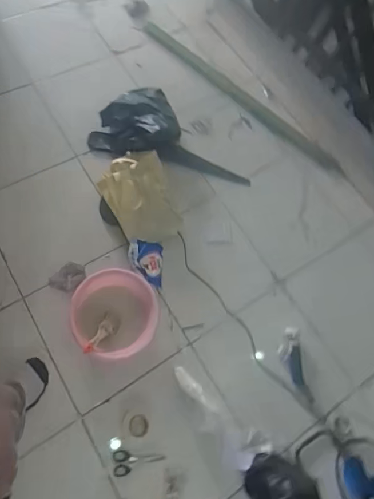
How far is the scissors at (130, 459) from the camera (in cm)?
115.0
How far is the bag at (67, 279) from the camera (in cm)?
135.4
